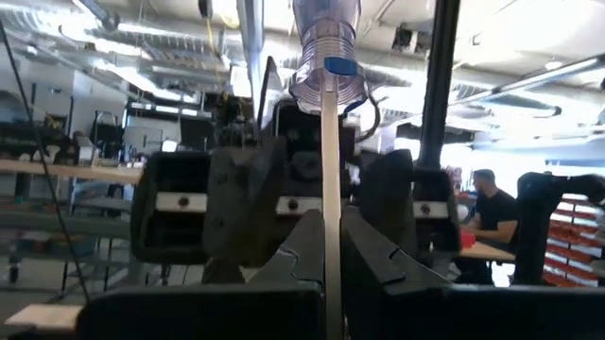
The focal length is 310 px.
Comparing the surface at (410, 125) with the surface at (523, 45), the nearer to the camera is the surface at (523, 45).
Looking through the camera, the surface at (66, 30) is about 4.0 m away.
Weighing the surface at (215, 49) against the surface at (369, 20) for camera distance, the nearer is the surface at (369, 20).
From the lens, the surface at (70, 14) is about 3.8 m away.
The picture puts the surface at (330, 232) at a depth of 0.1 m.
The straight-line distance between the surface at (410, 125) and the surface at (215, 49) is 3.1 m.
